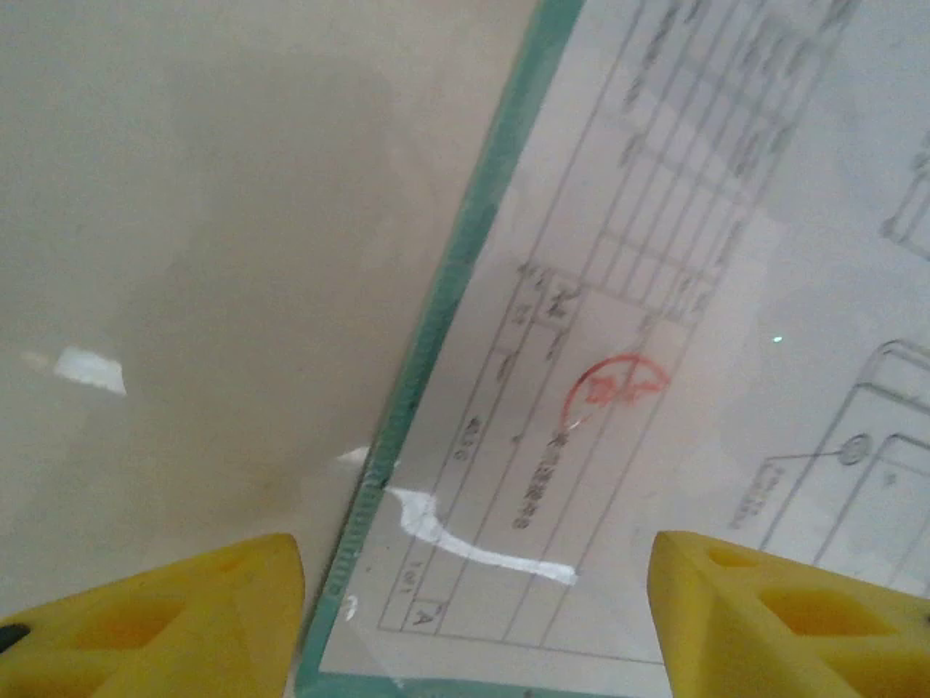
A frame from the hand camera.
<question>If the red stamp were shoved to the right across the picture, would it head toward the edge or the middle?</question>
<answer>the edge</answer>
<question>To keep the red stamp in the shot while discarding one half, left or right, which half goes?</question>
<answer>left</answer>
